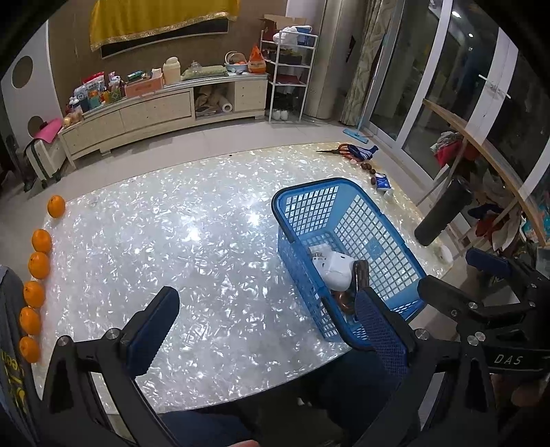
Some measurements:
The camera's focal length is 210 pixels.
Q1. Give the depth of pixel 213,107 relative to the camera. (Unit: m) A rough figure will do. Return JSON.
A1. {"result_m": 1.57}

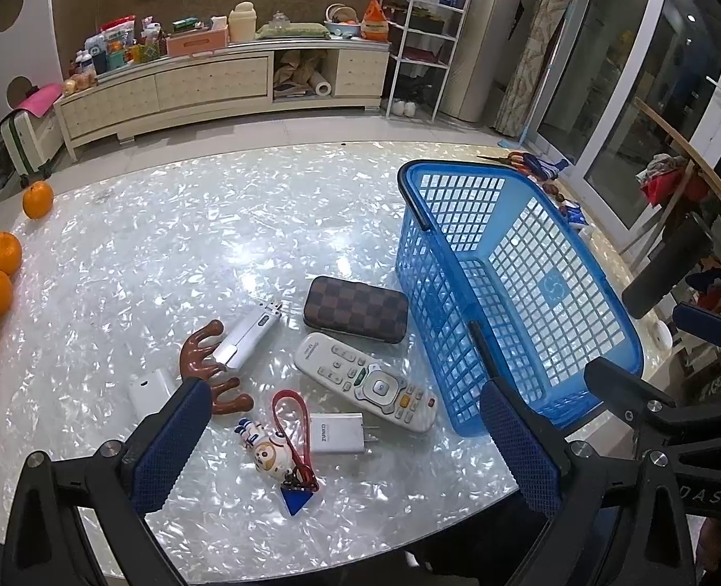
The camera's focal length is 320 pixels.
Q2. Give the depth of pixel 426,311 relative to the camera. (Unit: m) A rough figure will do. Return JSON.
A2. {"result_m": 0.31}

